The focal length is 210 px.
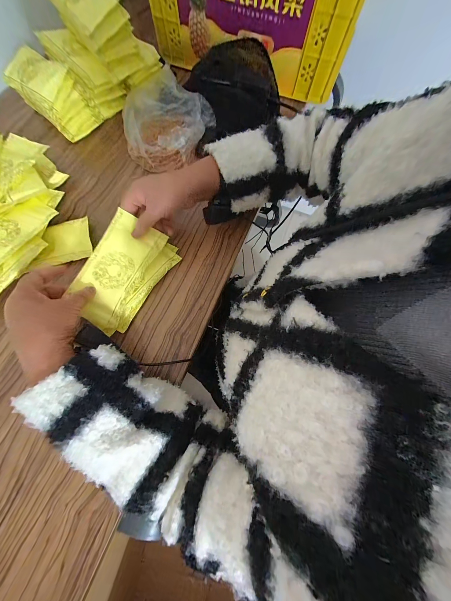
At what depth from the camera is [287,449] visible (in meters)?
0.134

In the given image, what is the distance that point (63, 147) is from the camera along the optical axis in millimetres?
458

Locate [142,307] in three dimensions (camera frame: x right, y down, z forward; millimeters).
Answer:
(-140, 13, 353)

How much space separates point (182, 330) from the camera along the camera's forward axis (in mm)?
343

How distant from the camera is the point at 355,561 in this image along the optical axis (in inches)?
3.73

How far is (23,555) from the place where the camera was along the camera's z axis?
0.836 ft

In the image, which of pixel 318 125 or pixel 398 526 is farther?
pixel 318 125

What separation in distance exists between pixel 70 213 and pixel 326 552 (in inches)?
22.12

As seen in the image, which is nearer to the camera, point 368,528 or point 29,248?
point 368,528

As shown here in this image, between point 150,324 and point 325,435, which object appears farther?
point 150,324

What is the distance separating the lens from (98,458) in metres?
0.206

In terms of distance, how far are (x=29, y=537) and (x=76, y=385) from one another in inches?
9.25

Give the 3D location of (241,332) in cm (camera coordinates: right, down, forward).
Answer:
(1.9, 4.0, 26.0)

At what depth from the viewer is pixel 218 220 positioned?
368 millimetres

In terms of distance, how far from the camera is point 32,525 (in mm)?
265

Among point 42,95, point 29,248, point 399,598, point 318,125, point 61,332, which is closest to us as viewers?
point 399,598

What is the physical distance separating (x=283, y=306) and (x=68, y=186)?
0.497 metres

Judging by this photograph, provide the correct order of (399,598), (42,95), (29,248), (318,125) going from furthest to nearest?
(42,95), (29,248), (318,125), (399,598)

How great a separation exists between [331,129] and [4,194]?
53.1cm

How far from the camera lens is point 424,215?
0.151 meters

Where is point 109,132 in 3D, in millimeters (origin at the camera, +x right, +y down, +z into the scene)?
(-266, -384, 481)

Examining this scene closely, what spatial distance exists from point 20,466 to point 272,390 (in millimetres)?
372

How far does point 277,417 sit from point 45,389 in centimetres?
21.5
